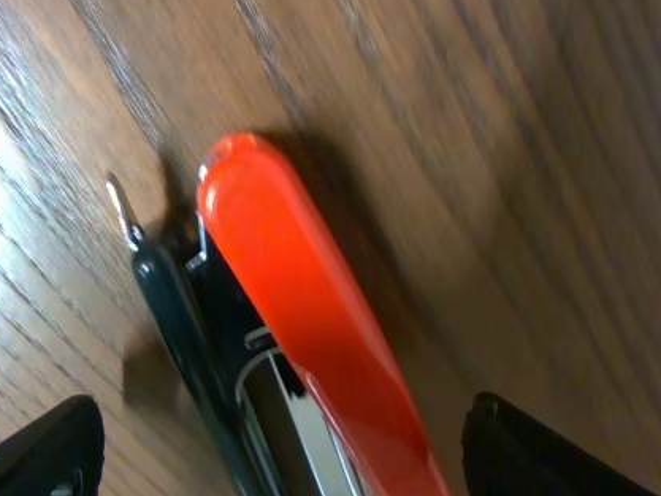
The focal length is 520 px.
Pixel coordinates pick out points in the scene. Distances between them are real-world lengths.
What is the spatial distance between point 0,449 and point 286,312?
0.151 ft

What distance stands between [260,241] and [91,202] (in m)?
0.04

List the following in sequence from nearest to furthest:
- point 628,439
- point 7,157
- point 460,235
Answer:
1. point 7,157
2. point 460,235
3. point 628,439

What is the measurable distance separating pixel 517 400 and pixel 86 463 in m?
0.10

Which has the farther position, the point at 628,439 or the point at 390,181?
the point at 628,439

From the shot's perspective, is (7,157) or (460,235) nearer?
(7,157)

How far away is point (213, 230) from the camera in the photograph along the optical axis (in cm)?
7.9

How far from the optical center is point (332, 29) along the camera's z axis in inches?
3.62

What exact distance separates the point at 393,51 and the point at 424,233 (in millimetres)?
36

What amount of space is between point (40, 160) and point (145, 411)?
0.181ft

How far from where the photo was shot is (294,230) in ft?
0.26

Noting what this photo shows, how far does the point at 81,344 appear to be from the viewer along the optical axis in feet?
0.32

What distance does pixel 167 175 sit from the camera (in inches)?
3.65

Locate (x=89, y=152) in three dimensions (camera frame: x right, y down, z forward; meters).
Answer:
(-0.043, -0.017, 0.089)

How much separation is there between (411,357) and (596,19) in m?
0.08

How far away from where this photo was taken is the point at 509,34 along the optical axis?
9.9 cm

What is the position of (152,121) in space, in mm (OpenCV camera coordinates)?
(-32, -23, 90)

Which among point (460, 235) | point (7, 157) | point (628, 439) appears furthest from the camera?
point (628, 439)

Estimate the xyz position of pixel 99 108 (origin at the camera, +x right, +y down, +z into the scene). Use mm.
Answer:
(-41, -25, 87)

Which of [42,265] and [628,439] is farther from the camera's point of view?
[628,439]

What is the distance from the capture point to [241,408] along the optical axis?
0.338 ft

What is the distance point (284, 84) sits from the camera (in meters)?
0.09

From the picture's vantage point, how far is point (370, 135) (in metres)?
0.10
